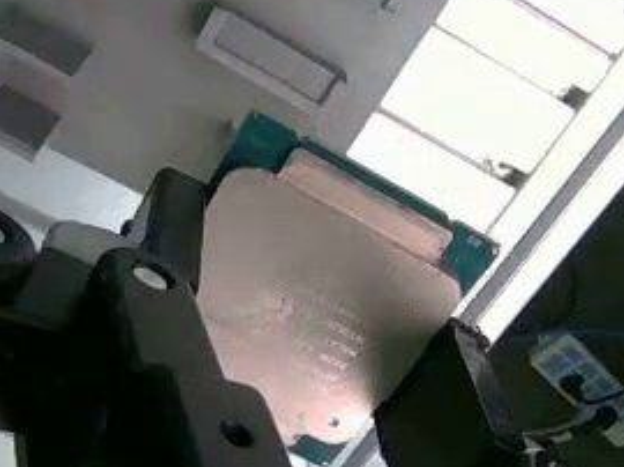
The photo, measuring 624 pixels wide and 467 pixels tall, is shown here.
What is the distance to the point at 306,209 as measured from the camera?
137 millimetres

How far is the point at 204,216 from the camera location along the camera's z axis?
136 mm

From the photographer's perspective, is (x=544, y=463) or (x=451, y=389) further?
(x=451, y=389)

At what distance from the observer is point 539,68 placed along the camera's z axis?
37.6 centimetres

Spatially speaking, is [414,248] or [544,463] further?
[414,248]

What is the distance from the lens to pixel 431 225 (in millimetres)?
141

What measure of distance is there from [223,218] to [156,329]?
0.04 m

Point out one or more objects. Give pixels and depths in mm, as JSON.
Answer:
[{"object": "cpu", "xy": [329, 297], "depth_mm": 143}]

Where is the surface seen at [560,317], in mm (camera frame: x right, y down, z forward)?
(361, 126, 1356)

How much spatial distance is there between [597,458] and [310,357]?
145.5 cm

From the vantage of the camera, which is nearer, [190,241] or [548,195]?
[190,241]

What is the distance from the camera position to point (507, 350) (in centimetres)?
138.3

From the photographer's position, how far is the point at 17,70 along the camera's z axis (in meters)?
0.36

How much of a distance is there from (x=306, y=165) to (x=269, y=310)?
24mm

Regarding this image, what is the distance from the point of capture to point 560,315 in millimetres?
1354

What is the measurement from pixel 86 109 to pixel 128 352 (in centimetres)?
29.9

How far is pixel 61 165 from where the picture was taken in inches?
15.38

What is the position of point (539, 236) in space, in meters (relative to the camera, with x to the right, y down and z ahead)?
(0.098, 0.002, 0.406)
